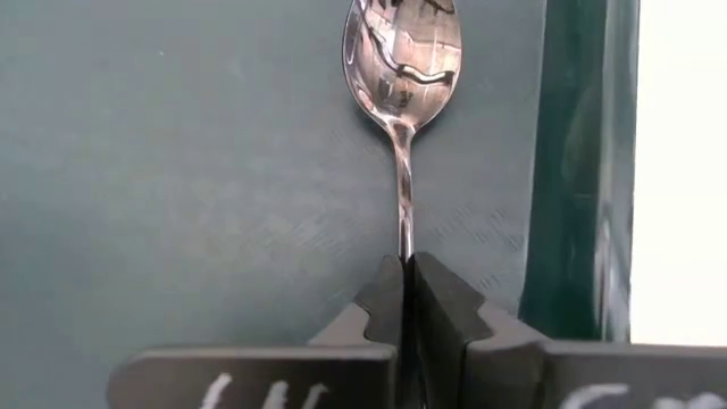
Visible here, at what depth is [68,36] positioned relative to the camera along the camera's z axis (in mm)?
144

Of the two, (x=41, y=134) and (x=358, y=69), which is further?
(x=41, y=134)

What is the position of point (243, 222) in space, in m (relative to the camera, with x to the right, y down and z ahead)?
(-0.043, 0.006, 0.128)

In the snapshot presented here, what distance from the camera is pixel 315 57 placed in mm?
139

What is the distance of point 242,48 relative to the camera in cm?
14.1

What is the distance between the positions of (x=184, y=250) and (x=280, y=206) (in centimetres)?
3.7

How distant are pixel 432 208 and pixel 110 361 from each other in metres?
0.12

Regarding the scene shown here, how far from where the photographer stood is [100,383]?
4.68 inches

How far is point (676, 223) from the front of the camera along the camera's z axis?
0.12 meters

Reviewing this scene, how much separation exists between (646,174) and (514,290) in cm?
6.2

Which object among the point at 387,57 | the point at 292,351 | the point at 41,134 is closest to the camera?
the point at 292,351

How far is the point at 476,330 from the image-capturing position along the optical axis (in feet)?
0.20

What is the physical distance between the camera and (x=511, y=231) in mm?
120

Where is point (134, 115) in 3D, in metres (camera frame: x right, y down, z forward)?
(-0.087, -0.034, 0.137)

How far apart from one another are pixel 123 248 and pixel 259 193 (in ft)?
0.17

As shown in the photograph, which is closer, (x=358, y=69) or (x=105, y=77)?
(x=358, y=69)

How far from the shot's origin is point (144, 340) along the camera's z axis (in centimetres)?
12.2
